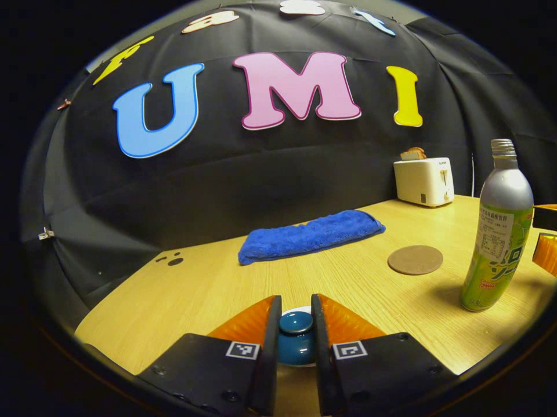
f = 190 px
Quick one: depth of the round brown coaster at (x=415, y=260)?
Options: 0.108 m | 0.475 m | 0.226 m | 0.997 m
0.226 m
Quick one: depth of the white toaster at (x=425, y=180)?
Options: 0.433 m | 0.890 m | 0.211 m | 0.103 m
0.433 m
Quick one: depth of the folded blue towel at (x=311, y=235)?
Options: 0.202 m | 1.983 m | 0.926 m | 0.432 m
0.432 m
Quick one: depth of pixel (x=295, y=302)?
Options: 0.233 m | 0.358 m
0.233 m
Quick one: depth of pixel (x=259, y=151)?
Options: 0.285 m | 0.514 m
0.514 m
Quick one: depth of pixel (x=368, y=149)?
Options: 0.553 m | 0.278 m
0.553 m
